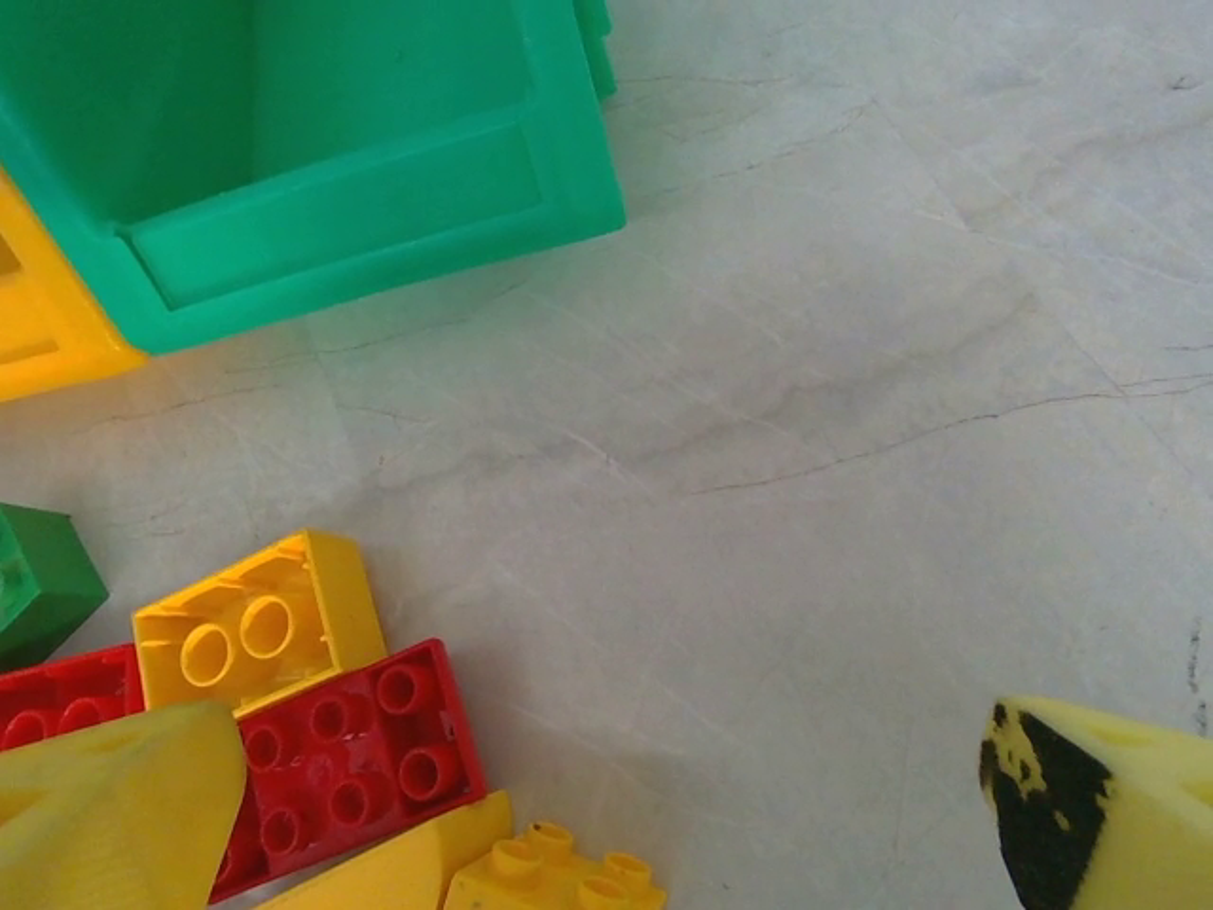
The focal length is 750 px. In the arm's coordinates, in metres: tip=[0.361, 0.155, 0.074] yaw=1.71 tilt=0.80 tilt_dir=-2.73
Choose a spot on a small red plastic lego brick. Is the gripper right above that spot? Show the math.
Small red plastic lego brick: at (364, 757)
Where the gripper would land: (688, 720)
Gap right in the image ≈ -0.062 m
Gap up in the image ≈ -0.006 m
Image right, in the arm's axes = (cos(yaw), sin(yaw)) = (cos(1.71), sin(1.71)) = (-0.139, 0.990)
Image up, in the arm's axes = (-sin(yaw), cos(yaw)) = (-0.990, -0.139)
Move = gap right · image right + gap up · image up = -0.062 · (-0.139, 0.990) + (-0.006) · (-0.990, -0.139) = (0.015, -0.061) m
Goal = tip + move = (0.361, 0.155) + (0.015, -0.061) = (0.376, 0.094) m
Distance to move = √(0.015² + (-0.061)²) = 0.063 m
Lined up (within 0.02 m)? 0.063 ≥ 0.02, so no
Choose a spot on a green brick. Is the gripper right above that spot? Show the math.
Green brick: at (52, 588)
Where the gripper would land: (688, 720)
Gap right in the image ≈ -0.159 m
Gap up in the image ≈ 0.031 m
Image right, in the arm's axes = (cos(yaw), sin(yaw)) = (cos(1.71), sin(1.71)) = (-0.139, 0.990)
Image up, in the arm's axes = (-sin(yaw), cos(yaw)) = (-0.990, -0.139)
Move = gap right · image right + gap up · image up = -0.159 · (-0.139, 0.990) + 0.031 · (-0.990, -0.139) = (-0.009, -0.162) m
Goal = tip + move = (0.361, 0.155) + (-0.009, -0.162) = (0.352, -0.007) m
Distance to move = √((-0.009)² + (-0.162)²) = 0.162 m
Lined up (within 0.02 m)? 0.162 ≥ 0.02, so no
